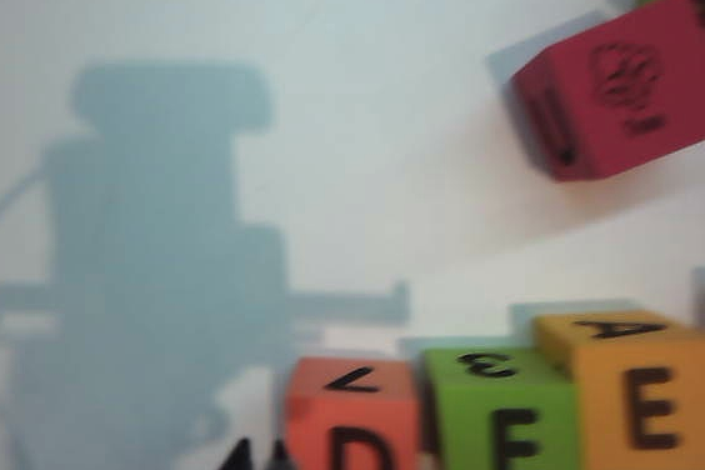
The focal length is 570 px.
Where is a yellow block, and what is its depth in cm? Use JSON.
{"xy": [636, 398], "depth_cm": 20.4}
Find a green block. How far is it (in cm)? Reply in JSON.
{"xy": [505, 446], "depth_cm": 21.0}
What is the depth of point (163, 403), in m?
0.276
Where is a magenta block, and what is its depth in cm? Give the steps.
Pixel: (611, 89)
Endpoints: (597, 26), (655, 157)
Apparent size = sqrt((655 - 597)**2 + (157 - 26)**2) = 143 px
Actual size ~ 4.9 cm
Depth = focal length * actual size / apparent size = 570 * 4.9 / 143 = 19.5 cm
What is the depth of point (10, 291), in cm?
27.9
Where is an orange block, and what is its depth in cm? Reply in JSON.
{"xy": [358, 460], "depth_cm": 21.4}
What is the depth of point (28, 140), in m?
0.271
